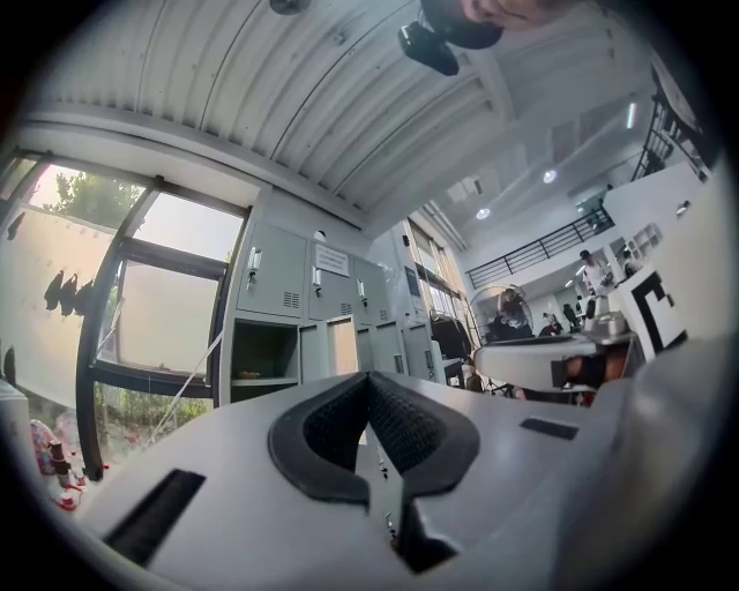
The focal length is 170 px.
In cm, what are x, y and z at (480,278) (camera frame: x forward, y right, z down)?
(558.3, 403.6, -41.9)

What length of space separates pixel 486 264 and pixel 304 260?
651.1 cm

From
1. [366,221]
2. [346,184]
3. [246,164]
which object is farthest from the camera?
[366,221]

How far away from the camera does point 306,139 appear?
115.4cm

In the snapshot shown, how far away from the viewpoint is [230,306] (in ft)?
1.656

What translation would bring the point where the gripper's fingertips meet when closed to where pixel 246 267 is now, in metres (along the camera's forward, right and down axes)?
(0.479, -0.475, -0.143)

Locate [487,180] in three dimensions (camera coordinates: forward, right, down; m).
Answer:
(3.682, 3.231, -2.967)

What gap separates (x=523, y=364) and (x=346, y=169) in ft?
6.251

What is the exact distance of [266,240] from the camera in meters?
0.686

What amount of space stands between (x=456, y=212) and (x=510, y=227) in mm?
2187

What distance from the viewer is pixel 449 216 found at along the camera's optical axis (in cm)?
493.0

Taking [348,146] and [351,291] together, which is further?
[348,146]

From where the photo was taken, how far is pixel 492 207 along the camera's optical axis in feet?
14.760

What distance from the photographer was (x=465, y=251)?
19.727ft

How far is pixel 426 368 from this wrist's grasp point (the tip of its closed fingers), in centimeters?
87.6

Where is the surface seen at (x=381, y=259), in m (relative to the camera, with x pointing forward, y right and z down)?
(2.183, 0.174, -0.399)

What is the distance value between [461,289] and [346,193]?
5.181 meters

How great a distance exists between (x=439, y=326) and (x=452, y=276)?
12.609ft

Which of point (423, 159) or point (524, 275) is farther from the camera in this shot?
point (524, 275)

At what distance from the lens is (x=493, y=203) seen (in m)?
4.374

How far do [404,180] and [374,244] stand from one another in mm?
851

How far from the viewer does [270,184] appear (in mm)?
1294

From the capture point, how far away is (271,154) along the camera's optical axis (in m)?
1.196

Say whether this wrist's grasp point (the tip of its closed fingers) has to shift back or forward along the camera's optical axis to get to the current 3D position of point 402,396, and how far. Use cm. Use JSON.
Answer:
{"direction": "back", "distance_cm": 3.2}

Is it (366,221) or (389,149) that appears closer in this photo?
(389,149)

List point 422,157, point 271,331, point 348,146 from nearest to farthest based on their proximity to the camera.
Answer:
point 271,331
point 348,146
point 422,157

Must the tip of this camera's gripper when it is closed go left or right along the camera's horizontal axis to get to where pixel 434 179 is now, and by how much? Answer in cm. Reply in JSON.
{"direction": "right", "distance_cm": 61.4}
